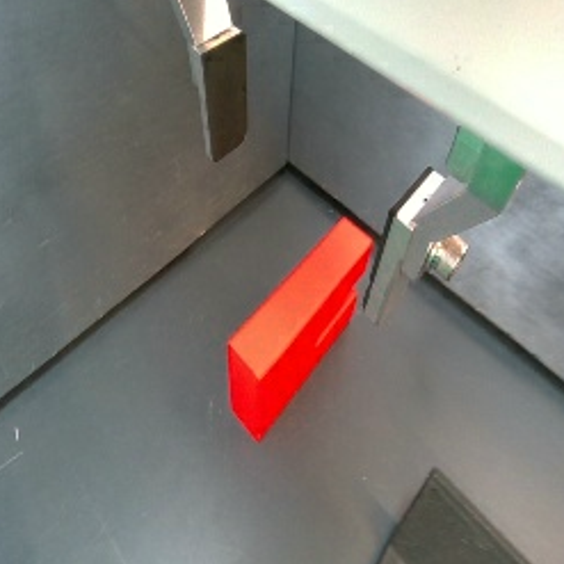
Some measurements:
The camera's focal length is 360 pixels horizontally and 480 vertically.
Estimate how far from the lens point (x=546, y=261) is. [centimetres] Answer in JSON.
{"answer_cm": 25.4}

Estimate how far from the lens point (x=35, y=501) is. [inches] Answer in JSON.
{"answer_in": 7.6}

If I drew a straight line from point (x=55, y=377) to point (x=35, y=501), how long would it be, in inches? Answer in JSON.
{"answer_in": 2.3}

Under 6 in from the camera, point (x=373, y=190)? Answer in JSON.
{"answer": false}

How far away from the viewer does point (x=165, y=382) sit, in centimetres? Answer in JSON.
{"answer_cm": 23.4}

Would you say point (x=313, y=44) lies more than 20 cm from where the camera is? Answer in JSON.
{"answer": true}

